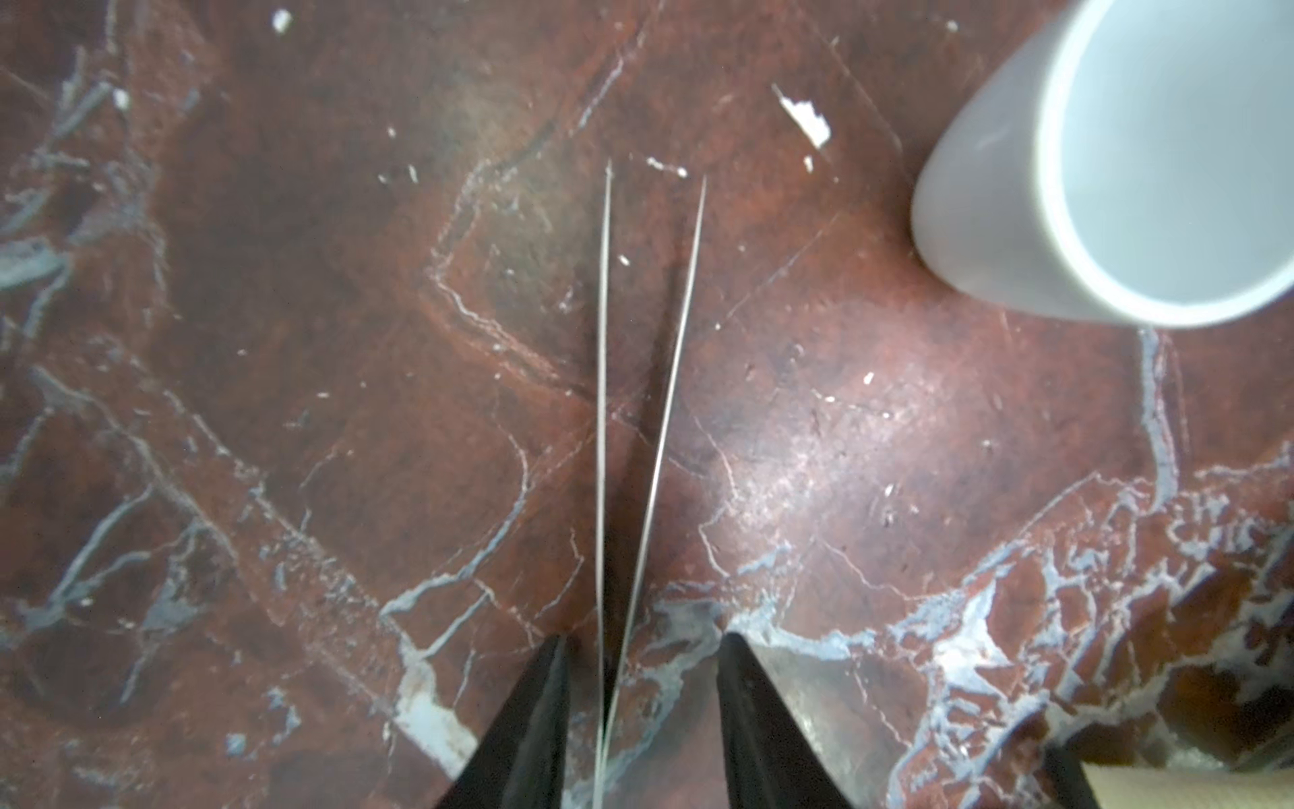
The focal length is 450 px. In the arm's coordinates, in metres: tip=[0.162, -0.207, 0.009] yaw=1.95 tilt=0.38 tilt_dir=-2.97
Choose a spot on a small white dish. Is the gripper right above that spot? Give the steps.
Small white dish: pixel (1121, 176)
Spot straight below the gripper: (638, 650)
Offset right in the image: about 0.078 m
Offset up in the image: about 0.086 m
Image right, in the arm's axes = (cos(yaw), sin(yaw)) = (cos(1.95), sin(1.95)) = (-0.370, 0.929)
Image up, in the arm's axes = (-sin(yaw), cos(yaw)) = (-0.929, -0.370)
Move = offset right * image right + offset up * image up = 0.078 * (-0.370, 0.929) + 0.086 * (-0.929, -0.370) = (-0.109, 0.041) m
Target = tip + move = (0.162, -0.207) + (-0.109, 0.041) = (0.053, -0.166) m
Distance to move = sqrt((-0.109)^2 + 0.041^2) = 0.116 m
Lined up (within 0.02 m)? 0.116 >= 0.02, so no
